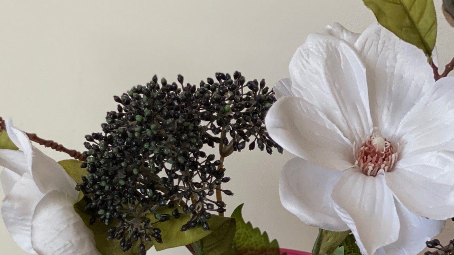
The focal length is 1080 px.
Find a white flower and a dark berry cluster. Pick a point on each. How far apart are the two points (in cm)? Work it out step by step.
White flower: at (57, 242), depth ≈ 53.8 cm
Dark berry cluster: at (171, 154), depth ≈ 53.3 cm
Gap across the image ≈ 7.1 cm
Depth gap = 53.8 − 53.3 = 0.5 cm
Straight-line distance = √(gap across the image² + depth gap²) = √(7.1² + 0.5²) = 7.1 cm
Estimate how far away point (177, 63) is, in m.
0.739
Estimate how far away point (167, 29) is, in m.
0.731
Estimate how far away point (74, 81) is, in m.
0.752
